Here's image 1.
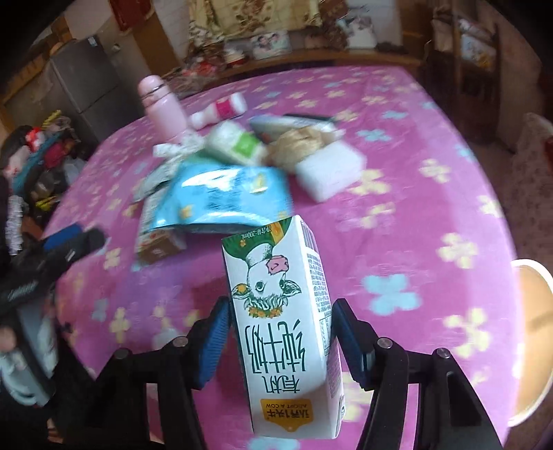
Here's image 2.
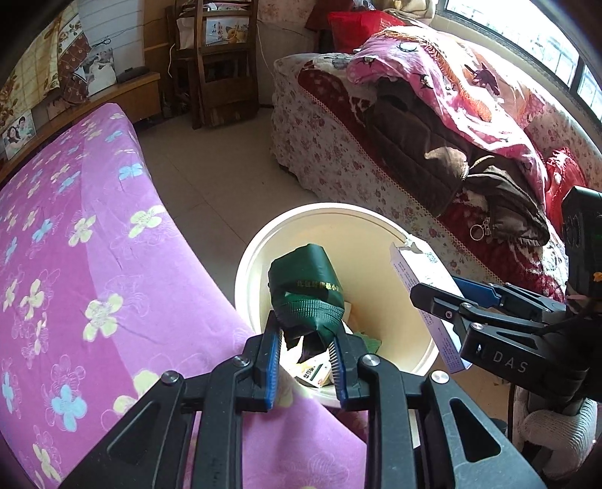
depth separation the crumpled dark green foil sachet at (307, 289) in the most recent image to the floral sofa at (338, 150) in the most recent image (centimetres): 49.7
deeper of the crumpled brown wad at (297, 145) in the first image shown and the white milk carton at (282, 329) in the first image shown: crumpled brown wad
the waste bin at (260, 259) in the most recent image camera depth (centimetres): 28.0
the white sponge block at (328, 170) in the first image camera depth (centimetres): 17.9
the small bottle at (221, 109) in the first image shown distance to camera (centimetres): 33.2
